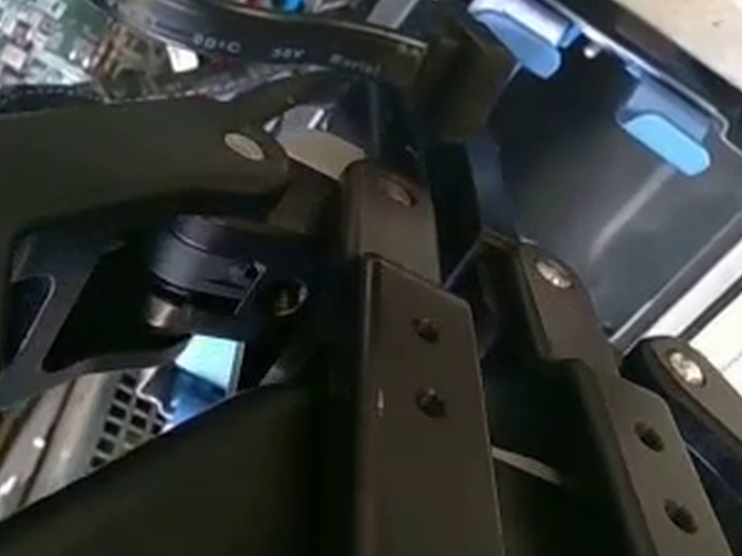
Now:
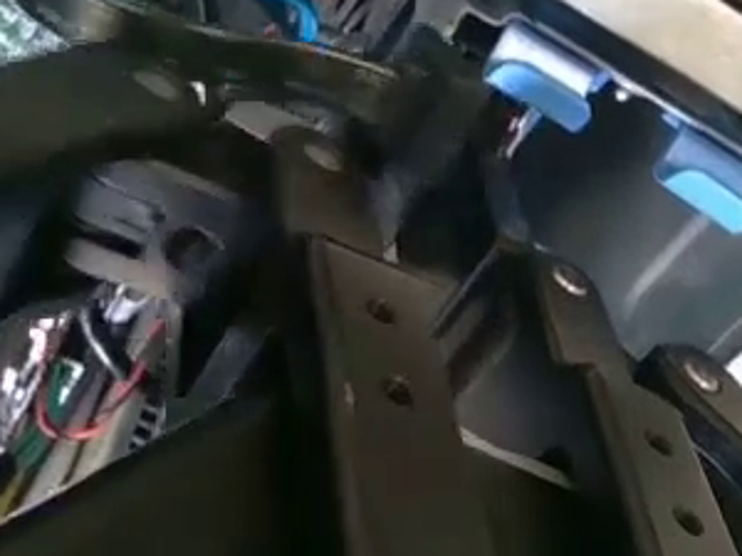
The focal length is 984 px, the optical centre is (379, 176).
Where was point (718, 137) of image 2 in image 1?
[677, 86]
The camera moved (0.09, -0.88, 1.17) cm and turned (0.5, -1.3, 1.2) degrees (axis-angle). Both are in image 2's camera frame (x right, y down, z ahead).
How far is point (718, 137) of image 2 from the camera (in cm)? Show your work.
In image 1: (677, 86)
Lens distortion: small
Without the rotation = (677, 86) rotated by (-0.5, 1.3, -1.2) degrees = (699, 88)
Parallax in y = 88 - 137 = -49 px
Pixels from centre = 88 - 176 = -88 px
Depth = (focal length * move down - pixels from centre * move ahead) / parallax = (984 * (-0.88) - (-88) * 1.17) / (-49) = (-865.92 - (-102.96)) / (-49) = -762.96 / (-49) = 15.6 cm
